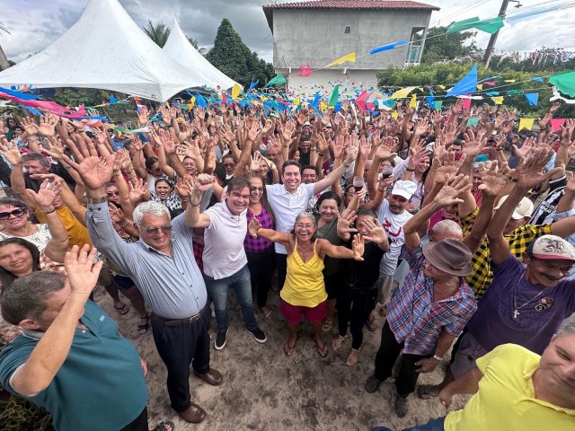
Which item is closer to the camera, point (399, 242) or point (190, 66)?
point (399, 242)

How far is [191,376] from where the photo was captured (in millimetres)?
2723

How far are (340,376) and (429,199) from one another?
2.08 meters

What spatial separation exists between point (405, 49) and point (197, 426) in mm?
29441

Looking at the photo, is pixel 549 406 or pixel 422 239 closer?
pixel 549 406

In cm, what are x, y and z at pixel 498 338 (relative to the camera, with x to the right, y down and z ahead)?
(168, 98, 205)

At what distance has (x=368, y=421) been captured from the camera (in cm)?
241

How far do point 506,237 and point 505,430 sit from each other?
174 cm

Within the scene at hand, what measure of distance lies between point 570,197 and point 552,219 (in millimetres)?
296

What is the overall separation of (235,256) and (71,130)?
20.0 feet

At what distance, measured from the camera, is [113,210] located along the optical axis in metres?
2.60

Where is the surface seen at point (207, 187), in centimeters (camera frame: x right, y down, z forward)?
(-62, -22, 200)

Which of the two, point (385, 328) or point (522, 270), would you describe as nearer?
point (522, 270)

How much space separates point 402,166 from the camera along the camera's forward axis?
4.20m

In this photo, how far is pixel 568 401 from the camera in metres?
1.05

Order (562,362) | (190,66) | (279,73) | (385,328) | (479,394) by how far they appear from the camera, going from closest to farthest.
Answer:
(562,362)
(479,394)
(385,328)
(190,66)
(279,73)

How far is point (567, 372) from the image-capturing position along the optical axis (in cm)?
103

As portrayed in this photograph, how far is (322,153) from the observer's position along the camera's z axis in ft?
14.9

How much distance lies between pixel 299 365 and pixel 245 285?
108 centimetres

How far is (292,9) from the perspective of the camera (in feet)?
75.5

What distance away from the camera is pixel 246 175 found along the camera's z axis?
3.40 metres

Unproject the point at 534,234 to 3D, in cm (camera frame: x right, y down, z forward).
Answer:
(214, 17, 223)

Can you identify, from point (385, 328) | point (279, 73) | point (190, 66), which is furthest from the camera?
point (279, 73)
